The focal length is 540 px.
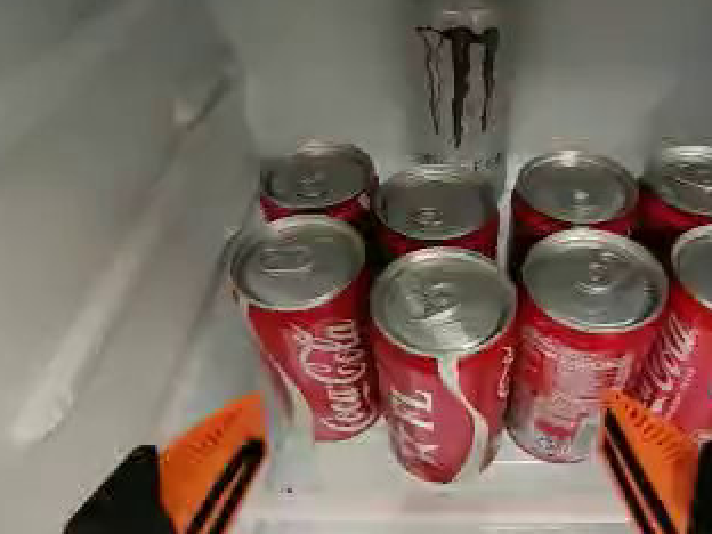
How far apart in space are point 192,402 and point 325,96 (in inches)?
9.04

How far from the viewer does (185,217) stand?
0.33 meters

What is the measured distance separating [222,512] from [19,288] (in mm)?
115

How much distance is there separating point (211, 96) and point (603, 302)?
27.8cm

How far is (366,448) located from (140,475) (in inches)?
5.41

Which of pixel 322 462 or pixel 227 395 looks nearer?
pixel 322 462

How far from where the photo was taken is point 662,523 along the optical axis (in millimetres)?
130

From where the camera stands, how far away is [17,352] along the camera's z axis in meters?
0.21

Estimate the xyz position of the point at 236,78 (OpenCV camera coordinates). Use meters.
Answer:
(-0.080, -0.129, 0.400)

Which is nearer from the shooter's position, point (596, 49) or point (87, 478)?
point (87, 478)

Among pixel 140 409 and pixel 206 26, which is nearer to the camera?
pixel 140 409

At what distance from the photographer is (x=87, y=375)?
9.46 inches

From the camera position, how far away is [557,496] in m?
0.23

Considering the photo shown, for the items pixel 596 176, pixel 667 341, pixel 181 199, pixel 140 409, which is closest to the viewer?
pixel 667 341

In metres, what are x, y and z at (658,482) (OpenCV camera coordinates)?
(0.081, 0.058, 0.133)

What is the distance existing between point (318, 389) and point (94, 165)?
13.8cm

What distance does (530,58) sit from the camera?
1.218 ft

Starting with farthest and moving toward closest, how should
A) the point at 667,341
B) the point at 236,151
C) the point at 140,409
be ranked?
the point at 236,151, the point at 140,409, the point at 667,341

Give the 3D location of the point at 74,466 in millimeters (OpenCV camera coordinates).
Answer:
(-114, 83, 234)

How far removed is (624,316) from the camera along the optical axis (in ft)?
0.59

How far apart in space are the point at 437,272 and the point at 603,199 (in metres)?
0.09

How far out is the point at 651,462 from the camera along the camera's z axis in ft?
0.45

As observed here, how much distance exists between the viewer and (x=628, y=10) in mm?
342
